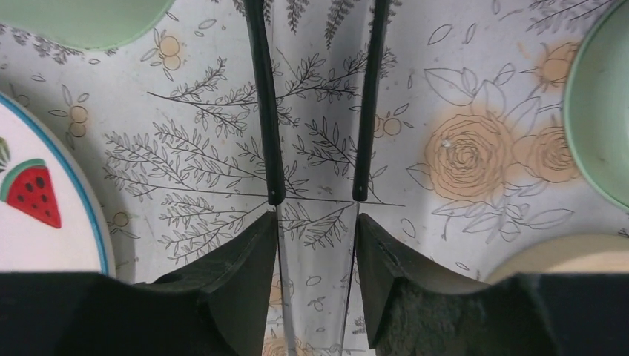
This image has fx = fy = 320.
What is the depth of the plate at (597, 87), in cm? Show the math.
Actual size ~ 7.3 cm
Edges: (596, 23), (596, 189)
Apparent size = 189 - 23 = 166 px
Depth = focal length * actual size / apparent size = 320 * 7.3 / 166 = 14.1 cm
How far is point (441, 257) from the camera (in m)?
0.157
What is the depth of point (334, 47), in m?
0.150
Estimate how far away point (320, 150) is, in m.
0.156
